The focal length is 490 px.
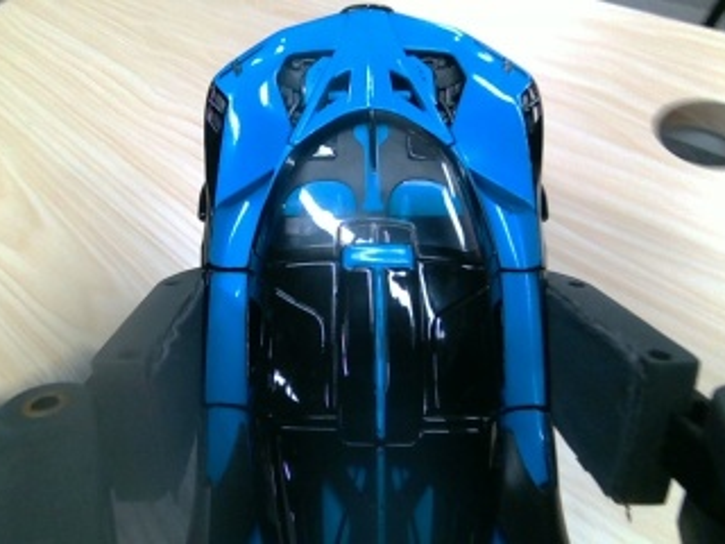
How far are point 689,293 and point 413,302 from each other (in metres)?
0.19

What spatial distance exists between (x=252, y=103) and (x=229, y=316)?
0.04 metres

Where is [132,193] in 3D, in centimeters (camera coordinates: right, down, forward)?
(-13.7, -4.7, 28.2)

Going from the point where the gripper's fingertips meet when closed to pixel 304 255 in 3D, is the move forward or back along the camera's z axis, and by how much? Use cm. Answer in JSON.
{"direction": "back", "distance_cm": 3.4}

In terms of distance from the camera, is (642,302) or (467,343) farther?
(642,302)

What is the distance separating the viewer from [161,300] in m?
0.08

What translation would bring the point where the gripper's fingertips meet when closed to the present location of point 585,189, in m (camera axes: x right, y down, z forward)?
(0.111, -0.048, 0.141)

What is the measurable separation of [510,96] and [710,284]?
18.6 cm

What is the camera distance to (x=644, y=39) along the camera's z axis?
30.8cm

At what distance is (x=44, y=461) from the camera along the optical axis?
0.05 metres

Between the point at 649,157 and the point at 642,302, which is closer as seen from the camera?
the point at 642,302

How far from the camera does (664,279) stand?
224 mm

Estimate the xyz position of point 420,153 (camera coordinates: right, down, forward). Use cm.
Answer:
(0.9, -2.0, 8.3)

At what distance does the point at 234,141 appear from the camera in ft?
0.27

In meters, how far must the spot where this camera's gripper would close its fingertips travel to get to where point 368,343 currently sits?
0.04

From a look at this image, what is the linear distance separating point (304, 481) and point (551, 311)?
1.94 inches

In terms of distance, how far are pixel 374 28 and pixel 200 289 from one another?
57 mm

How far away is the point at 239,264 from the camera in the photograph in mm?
79

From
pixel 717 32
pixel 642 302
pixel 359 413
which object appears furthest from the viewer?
pixel 717 32

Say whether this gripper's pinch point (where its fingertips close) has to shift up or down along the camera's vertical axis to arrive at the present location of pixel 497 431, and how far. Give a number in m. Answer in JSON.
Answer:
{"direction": "down", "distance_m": 0.019}

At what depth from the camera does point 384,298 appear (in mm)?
77

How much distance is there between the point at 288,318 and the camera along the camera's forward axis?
78mm

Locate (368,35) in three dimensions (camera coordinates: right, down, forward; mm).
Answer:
(1, -44, 91)

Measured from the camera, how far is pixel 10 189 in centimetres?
29.4

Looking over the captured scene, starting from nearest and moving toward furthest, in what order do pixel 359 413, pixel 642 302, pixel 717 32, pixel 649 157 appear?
pixel 359 413, pixel 642 302, pixel 649 157, pixel 717 32
